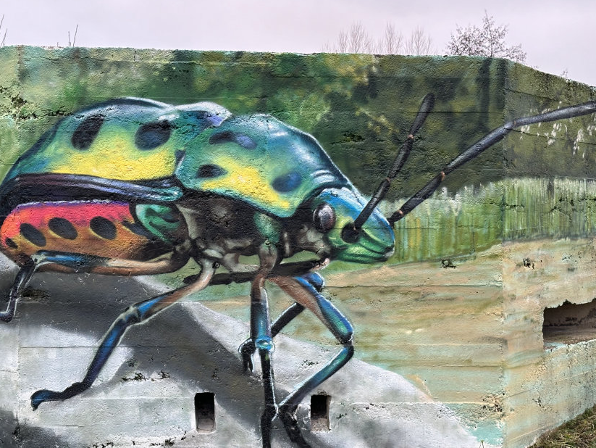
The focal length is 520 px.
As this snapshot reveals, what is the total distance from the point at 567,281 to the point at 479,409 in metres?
1.51

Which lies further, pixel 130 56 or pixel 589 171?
pixel 589 171

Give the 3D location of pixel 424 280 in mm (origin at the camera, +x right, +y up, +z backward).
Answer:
(956, -425, -3965)

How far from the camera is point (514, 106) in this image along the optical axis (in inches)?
160

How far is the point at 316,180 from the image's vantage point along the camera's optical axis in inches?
151

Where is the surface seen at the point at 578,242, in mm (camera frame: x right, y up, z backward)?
(2553, -168, -4840)

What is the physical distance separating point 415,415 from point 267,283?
4.96 ft

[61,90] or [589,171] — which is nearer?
[61,90]

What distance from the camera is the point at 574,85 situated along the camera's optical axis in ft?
15.3

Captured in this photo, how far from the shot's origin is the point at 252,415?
385 centimetres

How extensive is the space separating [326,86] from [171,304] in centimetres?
196

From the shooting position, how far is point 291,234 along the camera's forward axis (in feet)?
12.5

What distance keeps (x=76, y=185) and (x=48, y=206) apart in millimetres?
257

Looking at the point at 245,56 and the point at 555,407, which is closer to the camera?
the point at 245,56

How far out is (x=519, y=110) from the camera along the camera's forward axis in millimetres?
4114

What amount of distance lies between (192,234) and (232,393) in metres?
1.22

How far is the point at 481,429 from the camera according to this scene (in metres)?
4.00

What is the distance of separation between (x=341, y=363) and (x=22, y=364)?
2.34 meters

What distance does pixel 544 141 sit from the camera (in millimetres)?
4398

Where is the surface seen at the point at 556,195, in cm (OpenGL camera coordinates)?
(221, 24, -455)

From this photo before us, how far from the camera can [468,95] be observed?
395 centimetres
